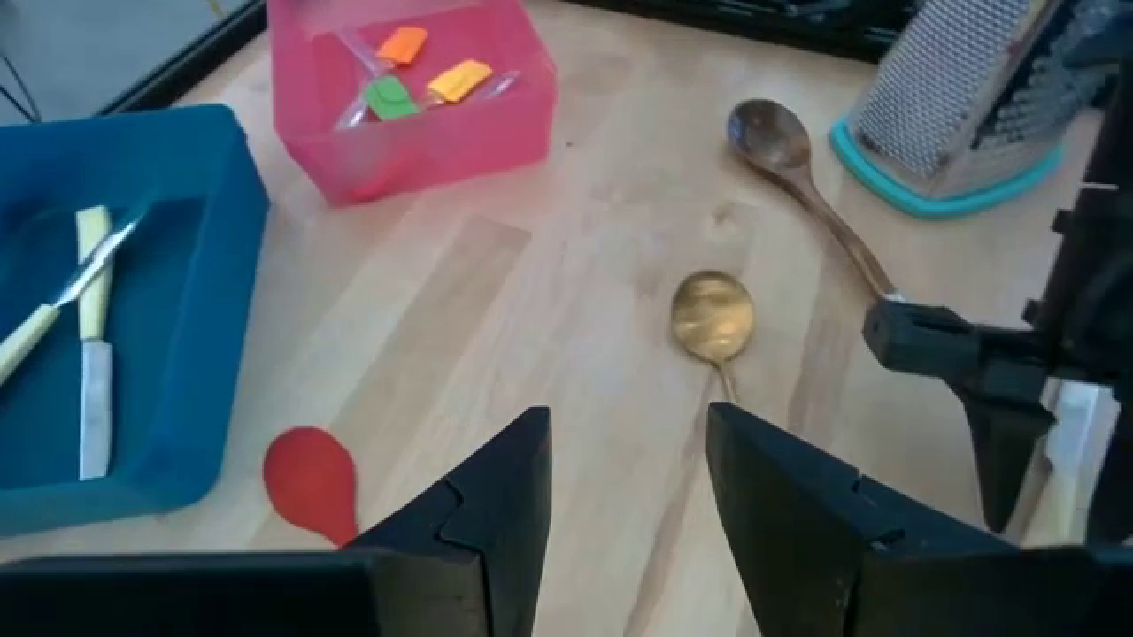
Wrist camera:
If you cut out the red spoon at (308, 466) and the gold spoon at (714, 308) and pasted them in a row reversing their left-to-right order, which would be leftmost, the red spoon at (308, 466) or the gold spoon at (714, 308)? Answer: the gold spoon
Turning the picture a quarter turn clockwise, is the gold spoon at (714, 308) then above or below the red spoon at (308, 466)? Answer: below
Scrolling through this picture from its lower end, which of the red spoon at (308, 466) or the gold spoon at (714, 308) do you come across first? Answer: the red spoon
